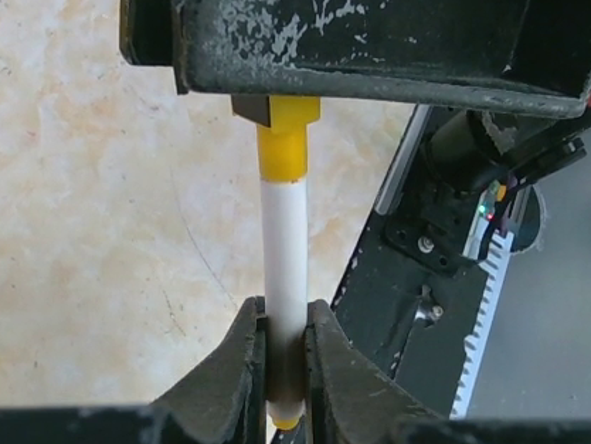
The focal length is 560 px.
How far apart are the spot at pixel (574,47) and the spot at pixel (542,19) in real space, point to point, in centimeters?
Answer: 0.8 centimeters
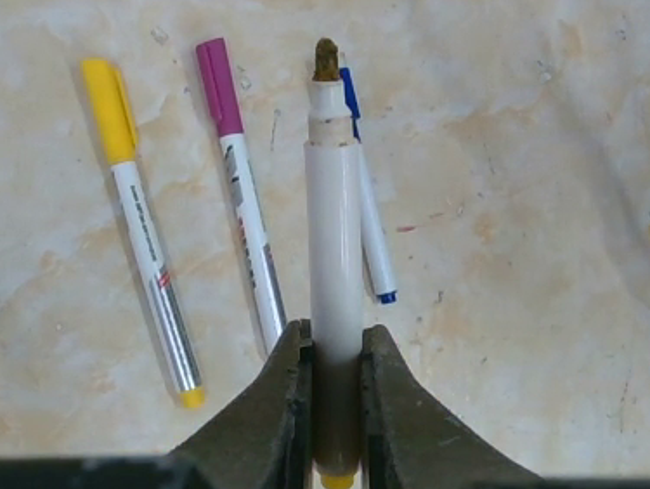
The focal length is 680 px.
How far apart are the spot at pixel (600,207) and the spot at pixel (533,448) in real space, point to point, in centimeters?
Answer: 12.7 centimeters
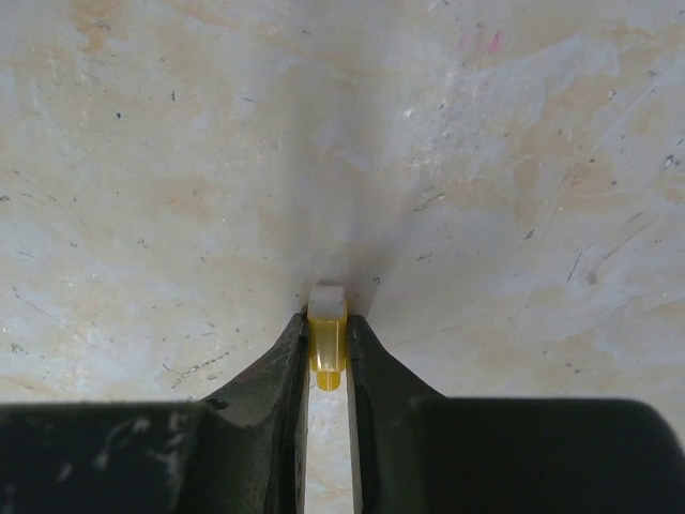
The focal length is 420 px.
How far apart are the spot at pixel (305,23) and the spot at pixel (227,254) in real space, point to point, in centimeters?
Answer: 7.1 centimeters
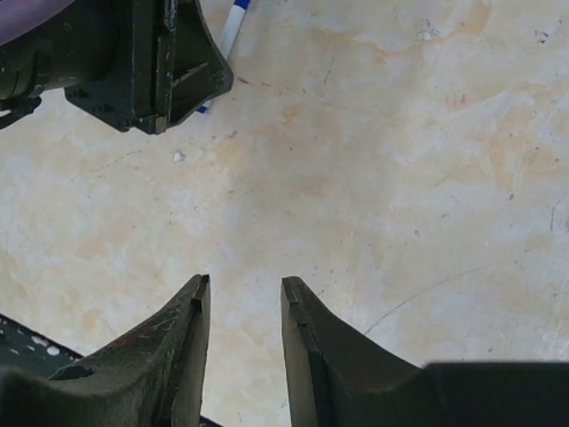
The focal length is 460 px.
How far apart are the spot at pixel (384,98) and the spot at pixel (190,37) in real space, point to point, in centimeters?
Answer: 11.4 centimeters
